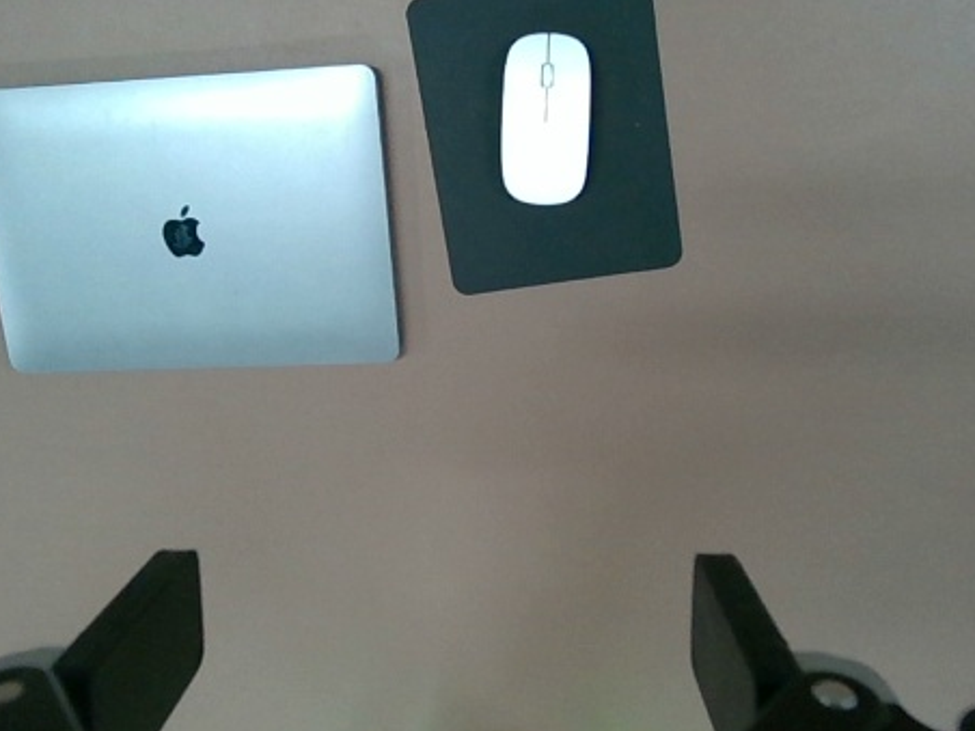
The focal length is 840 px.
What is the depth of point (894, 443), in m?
0.609
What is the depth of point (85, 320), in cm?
62.2
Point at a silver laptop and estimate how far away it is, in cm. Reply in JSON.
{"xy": [182, 223], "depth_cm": 59.8}
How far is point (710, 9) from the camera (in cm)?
55.1
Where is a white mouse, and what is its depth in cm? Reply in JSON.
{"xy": [546, 83], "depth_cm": 55.1}
